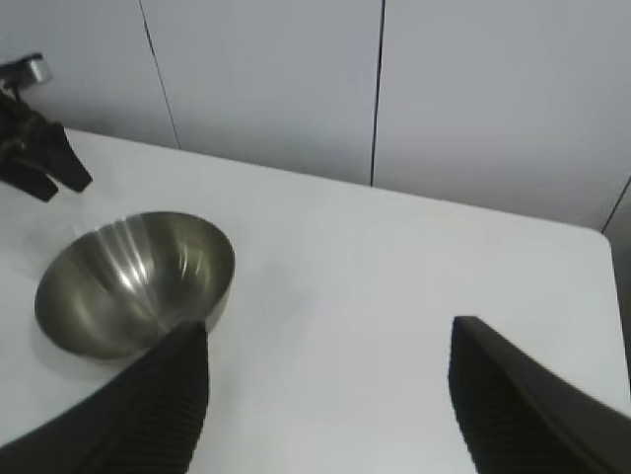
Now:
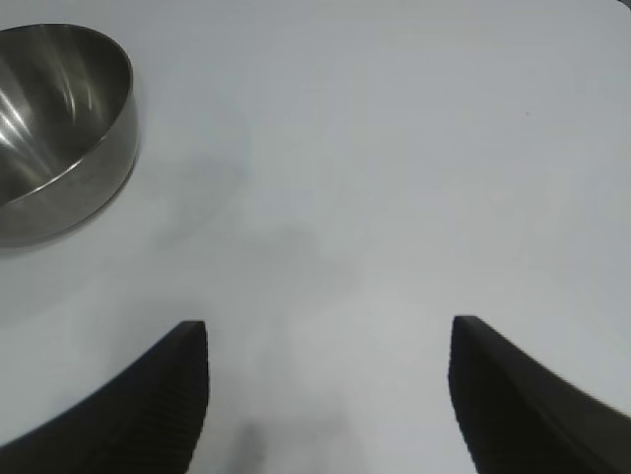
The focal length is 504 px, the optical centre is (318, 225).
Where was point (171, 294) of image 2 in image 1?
[232, 431]
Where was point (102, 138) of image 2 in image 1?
[211, 312]
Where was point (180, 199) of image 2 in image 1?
[248, 354]
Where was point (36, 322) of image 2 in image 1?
hidden
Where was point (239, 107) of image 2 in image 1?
[300, 283]
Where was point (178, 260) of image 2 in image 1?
[241, 404]
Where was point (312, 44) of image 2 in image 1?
[360, 239]
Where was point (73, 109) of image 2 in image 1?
[184, 268]
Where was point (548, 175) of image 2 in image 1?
hidden
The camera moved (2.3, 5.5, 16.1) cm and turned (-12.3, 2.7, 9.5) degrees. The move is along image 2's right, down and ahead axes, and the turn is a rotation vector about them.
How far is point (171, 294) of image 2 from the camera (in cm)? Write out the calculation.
Same point in image 1: (232, 431)
Lens distortion: small
Without the rotation = (232, 431) rotated by (12.3, -2.7, -9.5) degrees = (238, 327)
Disparity in x = 238 − 171 = 67 px
Pixels from centre = 238 − 318 = -80 px
Depth = (focal length × move right − pixels from centre × move ahead) / disparity = (504 × 2.3 − (-80) × 16.1) / 67 = (1159.2 − (-1288)) / 67 = 2447.2 / 67 = 36.5 cm
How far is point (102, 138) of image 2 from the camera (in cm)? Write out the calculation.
Same point in image 1: (211, 312)
Lens distortion: small
Without the rotation = (211, 312) rotated by (12.3, -2.7, -9.5) degrees = (195, 222)
Disparity in x = 195 − 102 = 93 px
Pixels from centre = 195 − 318 = -123 px
Depth = (focal length × move right − pixels from centre × move ahead) / disparity = (504 × 2.3 − (-123) × 16.1) / 93 = (1159.2 − (-1980.3)) / 93 = 3139.5 / 93 = 33.8 cm
